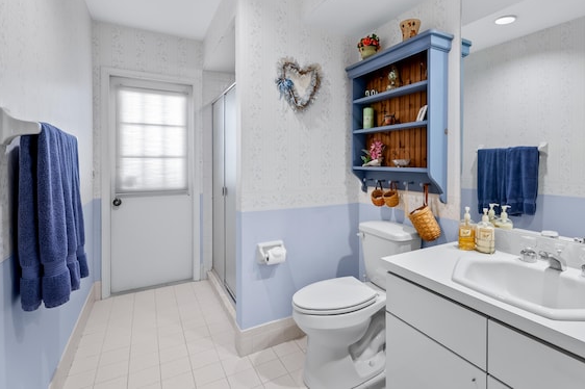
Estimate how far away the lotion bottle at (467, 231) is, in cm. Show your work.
Opposite edges: (466, 206), (466, 250)
Physical size ≈ 21.3 cm
Size in the image = 250 - 206 = 44 px
Focal length ≈ 320 px
Depth = focal length * physical size / size in the image = 320 * 21.3 / 44 = 154.9 cm
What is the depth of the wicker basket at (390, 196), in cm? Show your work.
Opposite edges: (390, 182), (397, 206)
Physical size ≈ 16.5 cm
Size in the image = sqrt((397 - 390)^2 + (206 - 182)^2) = 25 px
Depth = focal length * physical size / size in the image = 320 * 16.5 / 25 = 211.2 cm
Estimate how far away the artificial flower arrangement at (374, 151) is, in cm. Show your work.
Opposite edges: (373, 139), (373, 166)
Physical size ≈ 19.0 cm
Size in the image = 166 - 139 = 27 px
Depth = focal length * physical size / size in the image = 320 * 19.0 / 27 = 225.2 cm
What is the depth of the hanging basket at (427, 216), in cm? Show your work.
Opposite edges: (423, 185), (438, 238)
Physical size ≈ 30.4 cm
Size in the image = sqrt((438 - 423)^2 + (238 - 185)^2) = 55 px
Depth = focal length * physical size / size in the image = 320 * 30.4 / 55 = 176.9 cm
